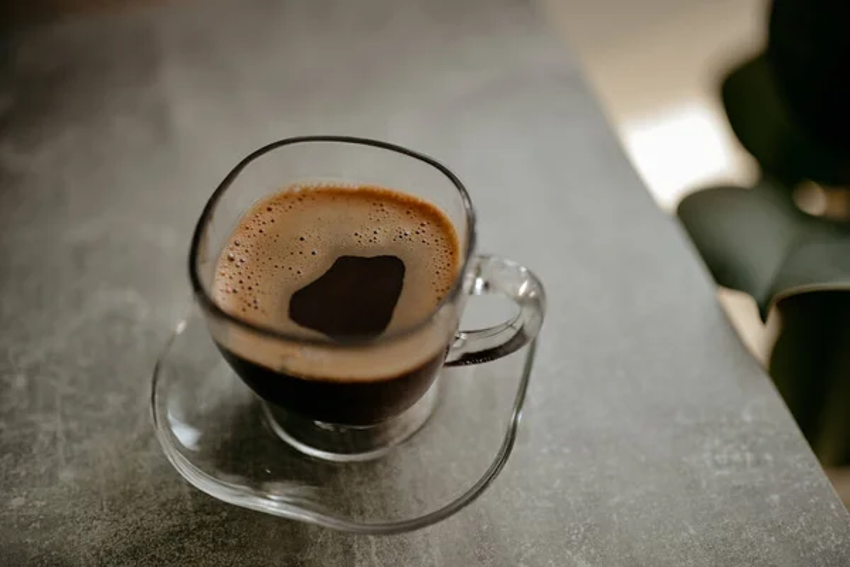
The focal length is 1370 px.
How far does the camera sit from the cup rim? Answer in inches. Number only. 14.0
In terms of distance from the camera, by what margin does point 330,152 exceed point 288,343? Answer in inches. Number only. 2.3
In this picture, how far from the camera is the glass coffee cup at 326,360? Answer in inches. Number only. 14.3
